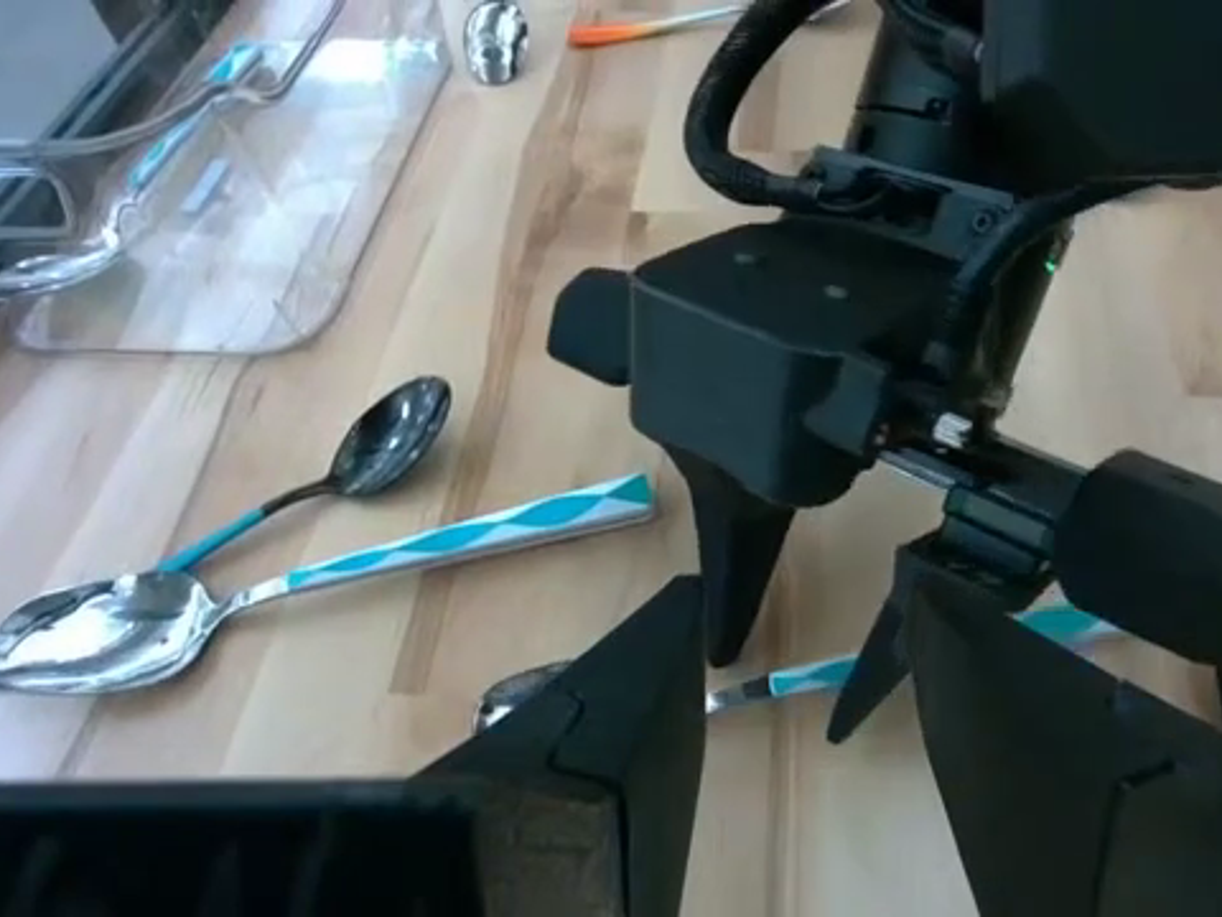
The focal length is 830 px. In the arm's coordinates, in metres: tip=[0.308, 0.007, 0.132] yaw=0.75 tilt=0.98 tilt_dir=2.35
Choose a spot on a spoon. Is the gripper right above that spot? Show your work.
Spoon: pixel (103, 638)
Going straight down, the gripper lands at: (801, 843)
Offset right in the picture ~ -0.208 m
Offset up in the picture ~ 0.054 m
Picture right, in the arm's axes = (cos(yaw), sin(yaw)) = (cos(0.75), sin(0.75)) = (0.732, 0.682)
Picture up, in the arm's axes = (-sin(yaw), cos(yaw)) = (-0.682, 0.732)
Move = offset right * picture right + offset up * picture up = -0.208 * (0.732, 0.682) + 0.054 * (-0.682, 0.732) = (-0.189, -0.102) m
New position = tip + move = (0.308, 0.007) + (-0.189, -0.102) = (0.119, -0.095) m
Distance to move = sqrt((-0.189)**2 + (-0.102)**2) = 0.215 m
Lined up (within 0.02 m)? 0.215 >= 0.02, so no
